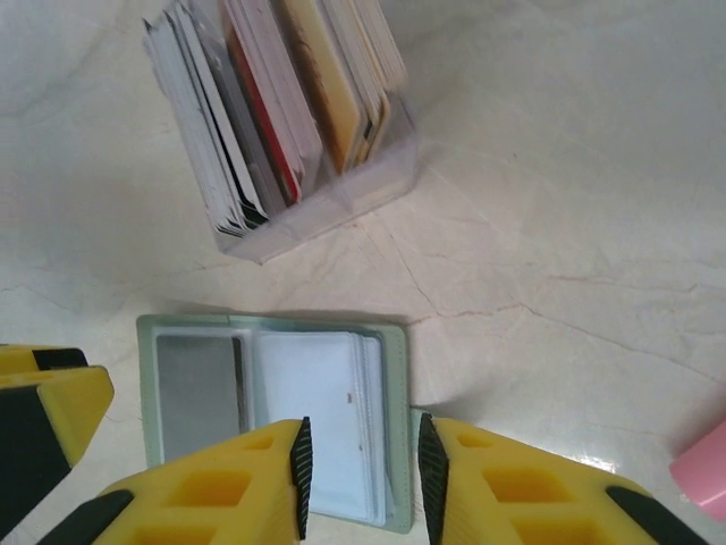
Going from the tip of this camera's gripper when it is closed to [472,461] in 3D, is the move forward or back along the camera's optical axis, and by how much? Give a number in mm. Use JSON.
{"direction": "back", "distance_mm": 22}

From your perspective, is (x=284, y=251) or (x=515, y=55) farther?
(x=284, y=251)

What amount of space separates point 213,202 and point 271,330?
0.275ft

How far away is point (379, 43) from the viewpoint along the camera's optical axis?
120 millimetres

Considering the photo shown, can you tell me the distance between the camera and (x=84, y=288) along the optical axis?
293 mm

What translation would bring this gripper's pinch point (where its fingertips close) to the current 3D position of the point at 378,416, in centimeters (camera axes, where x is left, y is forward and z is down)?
(-0.8, 11.4, 3.1)

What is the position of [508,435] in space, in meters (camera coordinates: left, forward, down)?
(-0.067, 0.195, 0.071)

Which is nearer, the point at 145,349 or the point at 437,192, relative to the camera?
the point at 437,192

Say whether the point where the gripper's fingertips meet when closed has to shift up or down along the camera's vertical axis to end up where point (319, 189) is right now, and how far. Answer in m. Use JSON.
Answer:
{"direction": "up", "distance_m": 0.065}

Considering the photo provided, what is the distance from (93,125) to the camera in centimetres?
27.4

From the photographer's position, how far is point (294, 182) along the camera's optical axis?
15.4 centimetres

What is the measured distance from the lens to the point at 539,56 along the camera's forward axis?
175 millimetres

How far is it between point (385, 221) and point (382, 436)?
10.0cm

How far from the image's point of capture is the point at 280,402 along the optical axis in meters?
0.227

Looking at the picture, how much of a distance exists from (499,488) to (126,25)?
0.301 m

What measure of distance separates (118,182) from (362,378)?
193mm

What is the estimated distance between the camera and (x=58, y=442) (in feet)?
0.545

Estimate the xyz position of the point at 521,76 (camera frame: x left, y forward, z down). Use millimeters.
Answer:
(-66, 178, -80)

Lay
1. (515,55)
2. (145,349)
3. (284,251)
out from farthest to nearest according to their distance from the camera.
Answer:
(145,349)
(284,251)
(515,55)

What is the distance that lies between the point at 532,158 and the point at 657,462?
130mm

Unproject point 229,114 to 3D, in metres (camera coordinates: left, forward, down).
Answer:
(0.049, 0.169, -0.061)

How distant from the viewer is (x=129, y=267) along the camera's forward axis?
27.4cm

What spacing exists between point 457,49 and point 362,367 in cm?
14.5

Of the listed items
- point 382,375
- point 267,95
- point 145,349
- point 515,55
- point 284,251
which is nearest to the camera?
point 267,95

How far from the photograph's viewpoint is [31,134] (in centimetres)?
29.8

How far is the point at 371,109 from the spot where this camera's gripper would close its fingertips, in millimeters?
88
